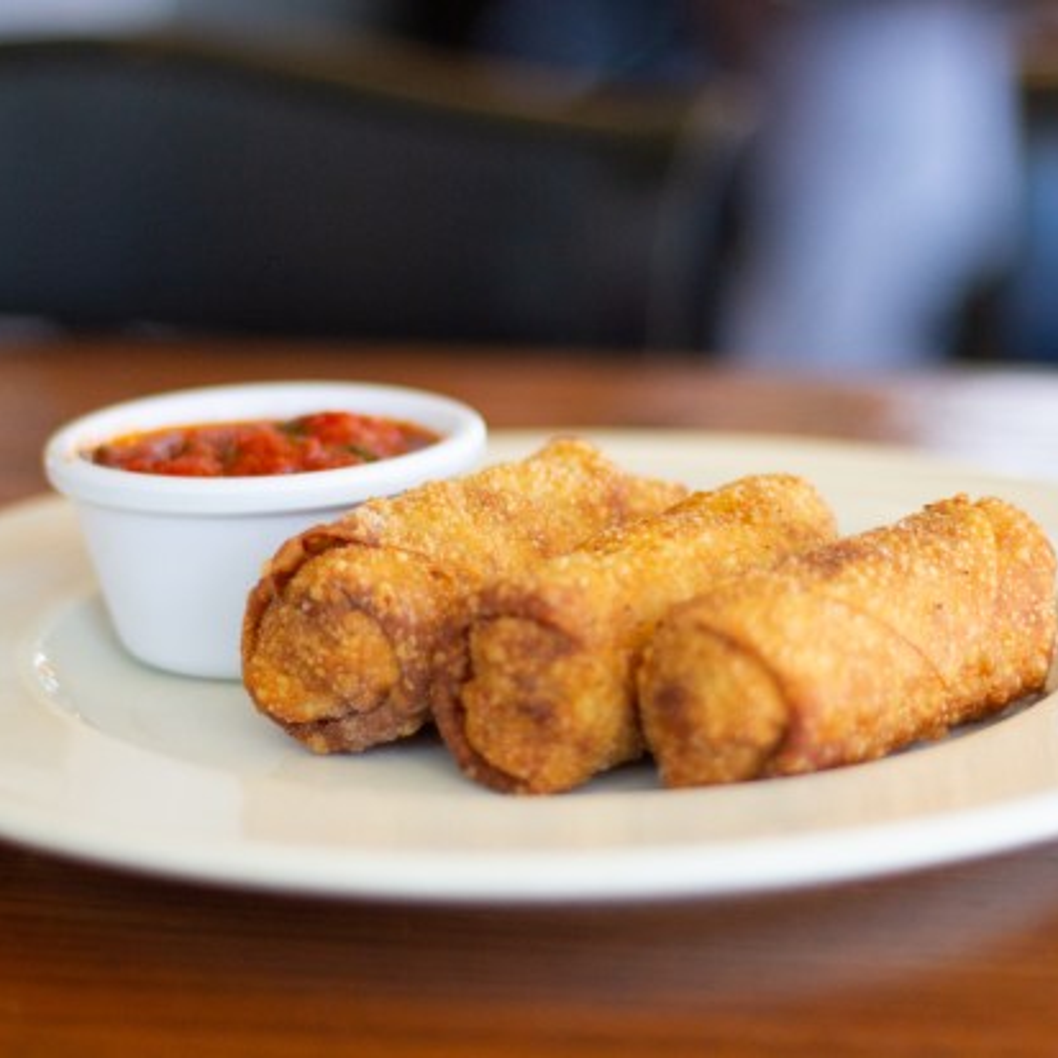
Distance from the small dipping bowl at [229, 521] to the red marinara sauce at [265, 447]? Use a full sentence. The direct distance between the red marinara sauce at [265, 447] and the small dipping bowl at [229, 521] works out to 2.2 cm.
distance from camera to point [895, 572]? Use a full sentence. The camera sees point [895, 572] at a depth of 42.6 cm.
How far back from the lens is the golden brown egg roll at [416, 587]? Use a full sentence. The golden brown egg roll at [416, 587] lies at roughly 44.0 cm from the camera.
How far into the scene is point [511, 733], counting from the camera? Use a full sentence. By my estimate, point [511, 733] is 41.4 cm from the camera.
Not the pixel distance, the real one: how far is point [195, 682] from the golden brown egg roll at [416, 587]? Use a full sentence. A string stretched from point [195, 682] to the golden brown egg roll at [416, 587] would measure 6.0 cm.
distance from point [511, 733] to point [895, 572]? Use a full sentence. The direct distance between point [511, 733] and point [895, 572] works out to 6.5 cm.
How far off is the red marinara sauce at [265, 447] from whoever took this picture? Use a full sentence. The red marinara sauce at [265, 447] appears at a camera distance of 50.0 cm.
